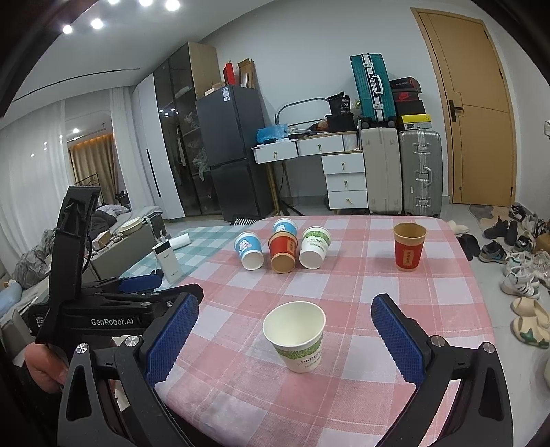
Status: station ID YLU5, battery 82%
How far is the point at (450, 183) from where the picture was taken? (in mm) Just the number. 1694
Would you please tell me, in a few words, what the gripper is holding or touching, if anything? Nothing at the moment
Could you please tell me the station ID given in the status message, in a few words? YLU5
I wonder if the white-and-green paper cup at (296, 335) is further away from the camera than the point at (198, 130). Nope
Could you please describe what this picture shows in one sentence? A robotic gripper is open in front of a table with a pink checked cloth and several paper cups, in a room with suitcases, a white desk, a door and shoes on the floor.
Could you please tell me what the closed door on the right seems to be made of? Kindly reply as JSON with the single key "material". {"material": "wood"}
